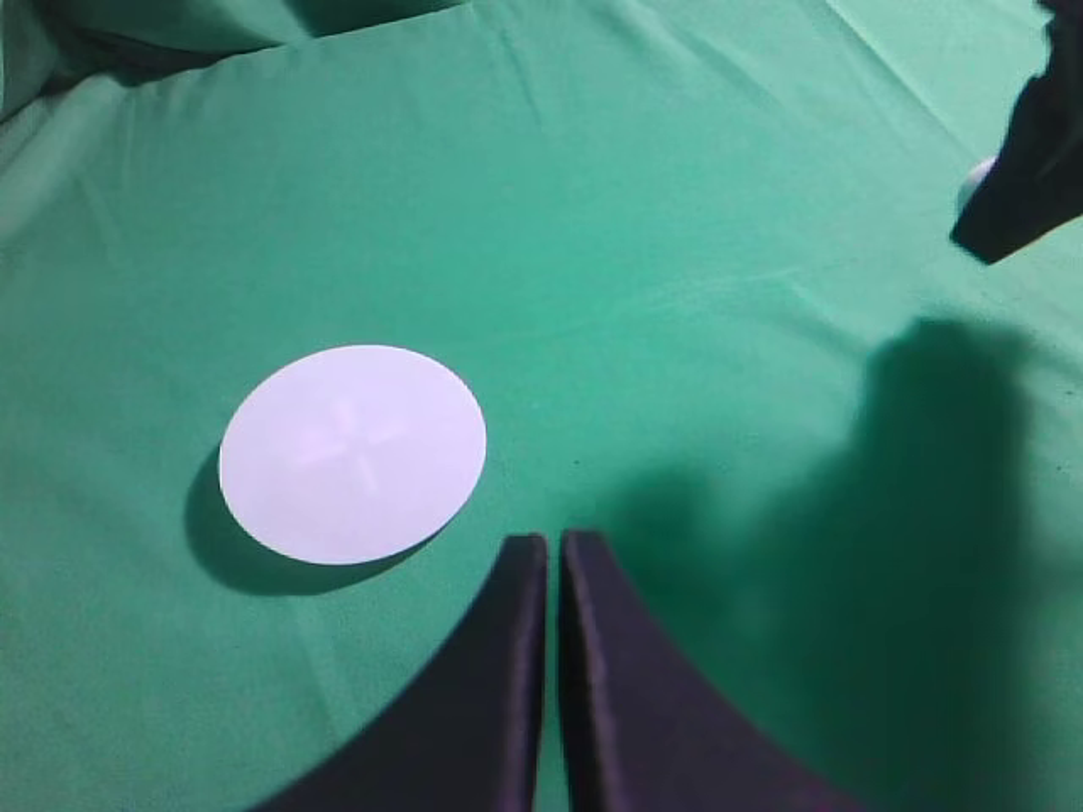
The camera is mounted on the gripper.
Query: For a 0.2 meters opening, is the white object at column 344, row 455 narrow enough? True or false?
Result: True
